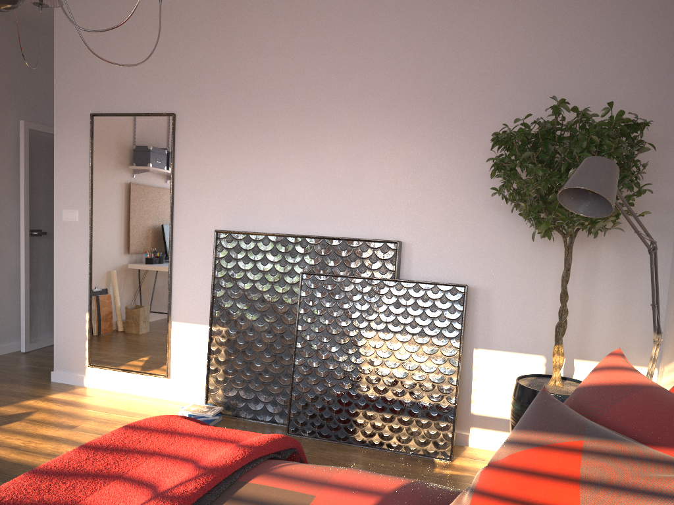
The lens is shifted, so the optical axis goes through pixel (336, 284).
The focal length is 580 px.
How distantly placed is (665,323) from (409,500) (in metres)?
2.24

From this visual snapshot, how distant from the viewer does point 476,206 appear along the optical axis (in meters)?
3.46

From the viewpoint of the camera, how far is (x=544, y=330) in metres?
3.41

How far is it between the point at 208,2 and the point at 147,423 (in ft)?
9.85

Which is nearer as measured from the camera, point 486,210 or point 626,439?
point 626,439

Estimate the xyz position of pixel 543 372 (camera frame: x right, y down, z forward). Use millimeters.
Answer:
(1216, 519, 3434)

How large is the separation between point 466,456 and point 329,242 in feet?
5.03

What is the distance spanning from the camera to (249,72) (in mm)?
3806

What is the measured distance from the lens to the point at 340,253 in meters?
3.64

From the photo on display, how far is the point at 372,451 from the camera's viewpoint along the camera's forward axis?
344cm

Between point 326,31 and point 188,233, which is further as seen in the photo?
point 188,233

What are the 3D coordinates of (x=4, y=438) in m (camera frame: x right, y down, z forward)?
(-1.91, 0.88, 3.35)

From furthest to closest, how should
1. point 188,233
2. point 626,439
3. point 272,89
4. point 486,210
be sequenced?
point 188,233, point 272,89, point 486,210, point 626,439

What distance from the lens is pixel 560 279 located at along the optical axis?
3.36 m

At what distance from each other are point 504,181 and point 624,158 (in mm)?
567

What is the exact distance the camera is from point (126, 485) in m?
1.61

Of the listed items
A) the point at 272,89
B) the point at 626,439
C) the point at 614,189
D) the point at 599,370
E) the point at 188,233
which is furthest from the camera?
the point at 188,233

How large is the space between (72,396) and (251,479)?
2924 millimetres

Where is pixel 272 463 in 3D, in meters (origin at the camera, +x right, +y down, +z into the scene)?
(-0.21, 0.59, 1.92)

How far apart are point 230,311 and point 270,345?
0.36 metres

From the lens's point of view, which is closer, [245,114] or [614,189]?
[614,189]

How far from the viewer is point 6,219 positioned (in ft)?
16.9

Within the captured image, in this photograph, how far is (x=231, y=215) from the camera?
3.94m
